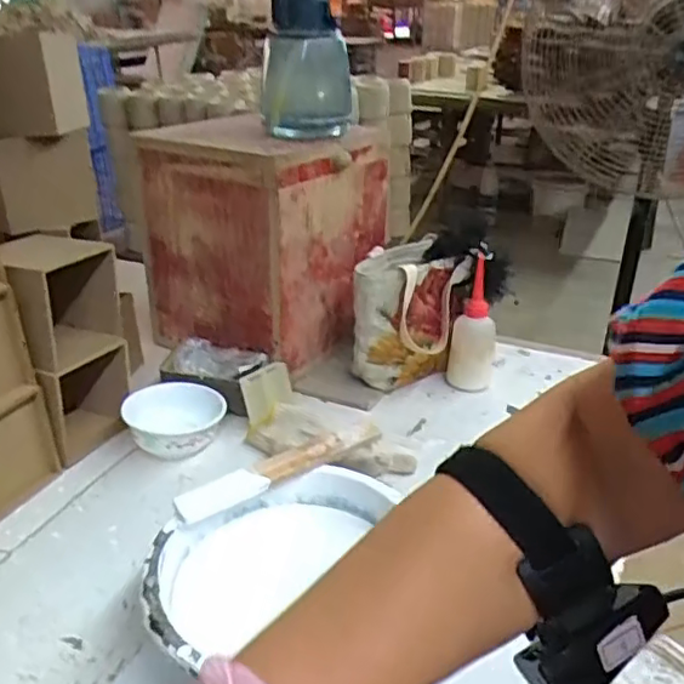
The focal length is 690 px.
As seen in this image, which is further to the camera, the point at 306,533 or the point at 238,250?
the point at 238,250

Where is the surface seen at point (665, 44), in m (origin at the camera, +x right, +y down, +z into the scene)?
(0.501, -0.461, 1.062)

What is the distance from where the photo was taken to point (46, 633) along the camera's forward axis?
1.899 ft

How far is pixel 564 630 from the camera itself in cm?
30.2

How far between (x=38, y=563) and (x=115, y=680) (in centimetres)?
15.6

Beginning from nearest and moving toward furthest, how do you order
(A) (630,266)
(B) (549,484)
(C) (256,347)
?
1. (B) (549,484)
2. (C) (256,347)
3. (A) (630,266)

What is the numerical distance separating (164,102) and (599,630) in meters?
2.470

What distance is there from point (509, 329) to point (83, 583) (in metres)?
1.923

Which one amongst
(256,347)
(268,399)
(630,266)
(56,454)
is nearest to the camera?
(56,454)

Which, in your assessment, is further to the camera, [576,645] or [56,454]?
[56,454]

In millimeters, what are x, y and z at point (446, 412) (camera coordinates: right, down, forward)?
(133, 90, 869)

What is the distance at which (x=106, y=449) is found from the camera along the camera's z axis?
0.775 metres

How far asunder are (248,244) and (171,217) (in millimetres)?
126

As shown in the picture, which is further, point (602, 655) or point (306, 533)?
point (306, 533)

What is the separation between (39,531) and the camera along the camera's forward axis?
670 mm

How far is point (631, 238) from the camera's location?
149.3 cm

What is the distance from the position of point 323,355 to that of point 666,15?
2.492 ft

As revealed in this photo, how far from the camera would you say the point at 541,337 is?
2.405 meters

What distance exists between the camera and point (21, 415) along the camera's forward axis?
0.694 metres

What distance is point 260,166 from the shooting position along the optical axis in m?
0.792

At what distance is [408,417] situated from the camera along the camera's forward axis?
0.864 m

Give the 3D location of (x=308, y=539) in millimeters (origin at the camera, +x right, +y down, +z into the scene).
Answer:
(-32, 187, 649)

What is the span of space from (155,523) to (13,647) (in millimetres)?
160
